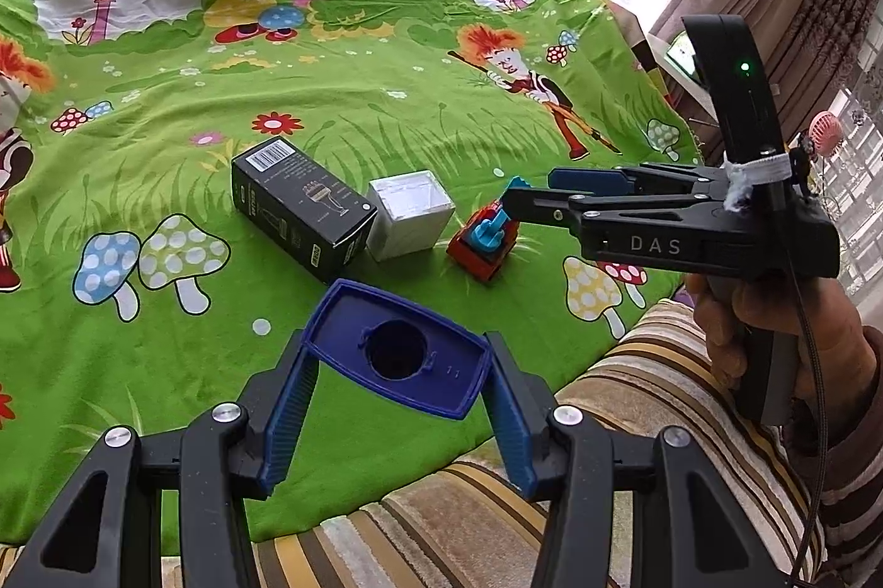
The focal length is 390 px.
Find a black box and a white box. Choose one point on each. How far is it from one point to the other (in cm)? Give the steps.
Black box: at (301, 208), depth ≈ 20.2 cm
White box: at (410, 214), depth ≈ 21.6 cm
Difference across the image ≈ 5.8 cm
Depth difference = 21.6 − 20.2 = 1.4 cm
Straight-line distance = √(difference across the image² + depth difference²) = √(5.8² + 1.4²) = 6.0 cm
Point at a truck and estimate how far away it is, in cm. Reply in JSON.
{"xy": [484, 239], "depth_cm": 24.1}
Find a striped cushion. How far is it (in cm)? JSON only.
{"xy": [465, 526], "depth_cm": 11.9}
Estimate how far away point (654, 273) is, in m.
0.30
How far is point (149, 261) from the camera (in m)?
0.20
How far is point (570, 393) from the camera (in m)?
0.20
